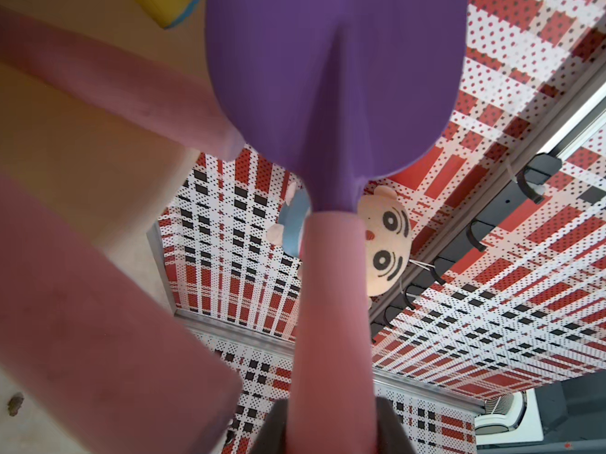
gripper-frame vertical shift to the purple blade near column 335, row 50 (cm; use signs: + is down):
-9
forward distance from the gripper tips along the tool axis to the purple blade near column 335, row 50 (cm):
4
